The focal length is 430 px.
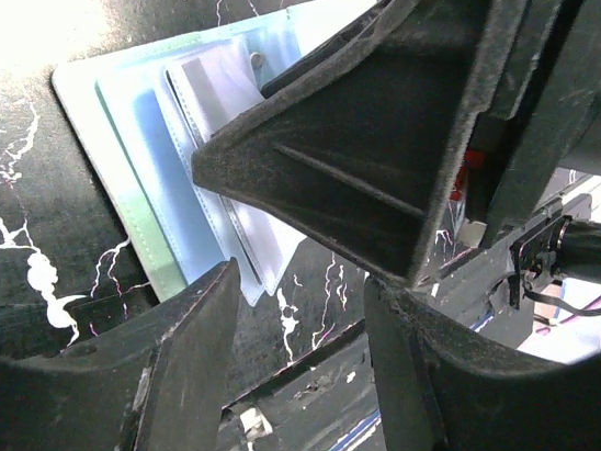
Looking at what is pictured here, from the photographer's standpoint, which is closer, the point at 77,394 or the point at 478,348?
the point at 77,394

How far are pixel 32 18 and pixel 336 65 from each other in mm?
103

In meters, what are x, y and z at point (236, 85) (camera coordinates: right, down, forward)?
(-0.024, -0.054, 0.163)

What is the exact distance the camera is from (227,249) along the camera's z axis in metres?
0.185

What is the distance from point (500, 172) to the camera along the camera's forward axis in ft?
0.351

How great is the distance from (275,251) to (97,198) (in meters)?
0.071

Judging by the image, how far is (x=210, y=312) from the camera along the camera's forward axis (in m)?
0.107

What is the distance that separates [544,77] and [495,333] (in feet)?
1.161

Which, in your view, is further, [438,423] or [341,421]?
[341,421]

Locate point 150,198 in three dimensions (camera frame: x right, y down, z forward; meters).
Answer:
(-0.056, -0.010, 0.161)

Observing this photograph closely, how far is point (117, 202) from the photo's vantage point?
0.157m

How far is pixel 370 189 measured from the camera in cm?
11.1

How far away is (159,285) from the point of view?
0.561ft

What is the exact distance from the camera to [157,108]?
15.6 cm

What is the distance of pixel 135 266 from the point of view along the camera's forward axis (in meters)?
0.166

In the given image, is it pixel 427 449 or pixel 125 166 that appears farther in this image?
pixel 125 166

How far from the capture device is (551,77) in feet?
0.285

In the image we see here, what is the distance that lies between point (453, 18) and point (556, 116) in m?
0.033

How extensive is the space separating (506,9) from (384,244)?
0.207ft

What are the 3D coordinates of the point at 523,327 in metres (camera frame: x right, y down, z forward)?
(0.229, 0.105, 0.438)

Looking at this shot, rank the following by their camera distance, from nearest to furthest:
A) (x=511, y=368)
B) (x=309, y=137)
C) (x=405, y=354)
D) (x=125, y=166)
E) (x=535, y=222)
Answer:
1. (x=511, y=368)
2. (x=405, y=354)
3. (x=309, y=137)
4. (x=125, y=166)
5. (x=535, y=222)

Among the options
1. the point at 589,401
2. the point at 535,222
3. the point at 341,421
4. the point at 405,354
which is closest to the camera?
the point at 589,401
